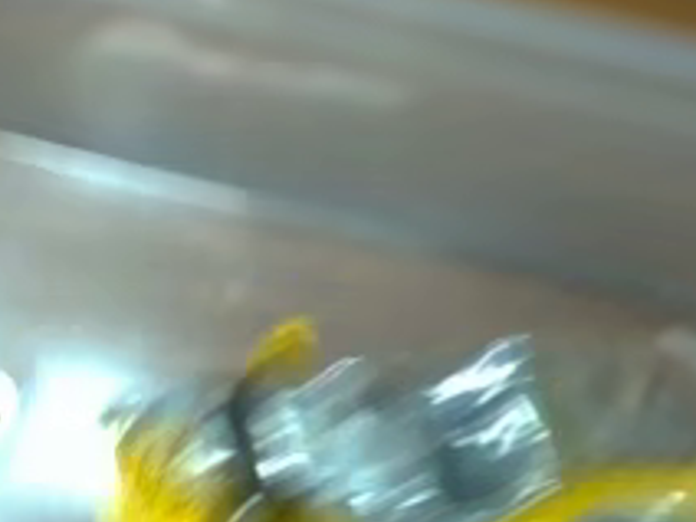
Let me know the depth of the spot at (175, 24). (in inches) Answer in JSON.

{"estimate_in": 9.5}

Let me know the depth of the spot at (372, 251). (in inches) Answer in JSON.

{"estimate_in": 11.8}

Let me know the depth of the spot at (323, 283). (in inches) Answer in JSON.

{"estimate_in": 11.7}

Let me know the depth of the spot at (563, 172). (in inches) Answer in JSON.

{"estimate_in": 9.7}

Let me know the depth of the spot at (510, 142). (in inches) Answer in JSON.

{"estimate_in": 9.5}

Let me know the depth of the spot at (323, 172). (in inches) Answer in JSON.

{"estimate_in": 11.1}

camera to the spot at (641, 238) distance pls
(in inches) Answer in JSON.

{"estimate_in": 10.3}

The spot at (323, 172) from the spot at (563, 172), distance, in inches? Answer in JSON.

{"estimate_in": 2.6}

